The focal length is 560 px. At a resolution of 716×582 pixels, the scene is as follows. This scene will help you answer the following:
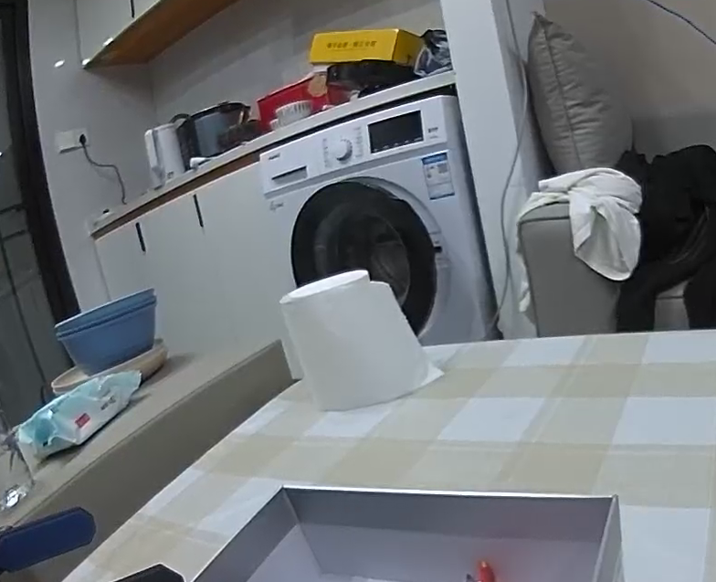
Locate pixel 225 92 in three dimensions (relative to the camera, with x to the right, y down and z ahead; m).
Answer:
(-0.618, -0.879, 2.337)

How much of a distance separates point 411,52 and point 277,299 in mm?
827

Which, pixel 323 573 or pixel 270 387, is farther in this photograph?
pixel 270 387

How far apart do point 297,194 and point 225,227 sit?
0.399m

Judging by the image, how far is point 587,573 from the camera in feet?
0.709

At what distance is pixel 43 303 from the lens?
212.8 centimetres

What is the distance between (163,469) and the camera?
0.547 m

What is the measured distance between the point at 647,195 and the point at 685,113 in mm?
508

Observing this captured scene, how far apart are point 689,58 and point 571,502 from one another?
1.640 meters

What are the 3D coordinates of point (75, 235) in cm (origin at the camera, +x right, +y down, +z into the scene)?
(-124.9, -30.8, 225.0)

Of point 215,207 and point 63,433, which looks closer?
point 63,433

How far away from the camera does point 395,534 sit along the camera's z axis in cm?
26.5

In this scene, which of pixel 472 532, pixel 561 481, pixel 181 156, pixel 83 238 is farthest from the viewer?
pixel 83 238

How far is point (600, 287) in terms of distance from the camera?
980 millimetres

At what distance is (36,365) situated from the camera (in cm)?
205.5

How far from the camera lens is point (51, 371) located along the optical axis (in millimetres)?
2100

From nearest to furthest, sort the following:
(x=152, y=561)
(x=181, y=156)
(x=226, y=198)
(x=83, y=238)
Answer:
(x=152, y=561) → (x=226, y=198) → (x=181, y=156) → (x=83, y=238)

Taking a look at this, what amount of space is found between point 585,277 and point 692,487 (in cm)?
76.8

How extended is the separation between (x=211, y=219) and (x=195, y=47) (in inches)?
42.05

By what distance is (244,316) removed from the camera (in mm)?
1877

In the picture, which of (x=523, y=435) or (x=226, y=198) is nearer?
(x=523, y=435)

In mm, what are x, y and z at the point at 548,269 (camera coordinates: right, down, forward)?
(359, -48, 1037)

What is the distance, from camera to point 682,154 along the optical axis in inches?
44.02
